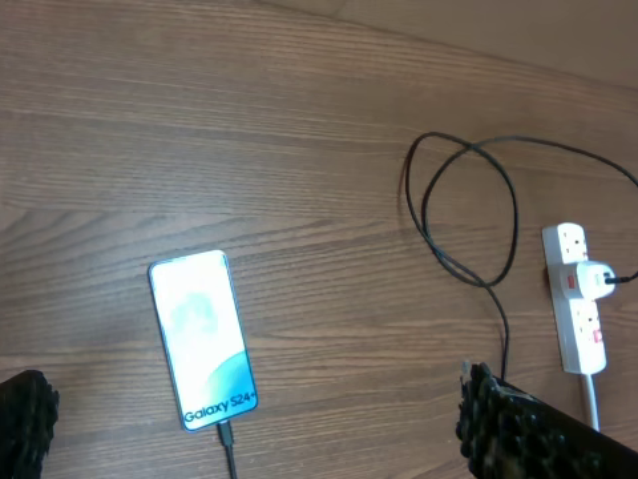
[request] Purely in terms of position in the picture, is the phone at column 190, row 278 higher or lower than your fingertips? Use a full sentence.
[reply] The phone at column 190, row 278 is higher in the picture.
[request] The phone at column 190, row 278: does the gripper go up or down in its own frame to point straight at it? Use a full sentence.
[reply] To aim directly at the phone at column 190, row 278, the end effector must shift, in its own frame, down.
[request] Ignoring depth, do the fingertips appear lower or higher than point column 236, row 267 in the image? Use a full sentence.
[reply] In the image, the fingertips appear lower than point column 236, row 267.
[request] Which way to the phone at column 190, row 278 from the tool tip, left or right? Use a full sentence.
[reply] To center on the phone, the arm must translate left.
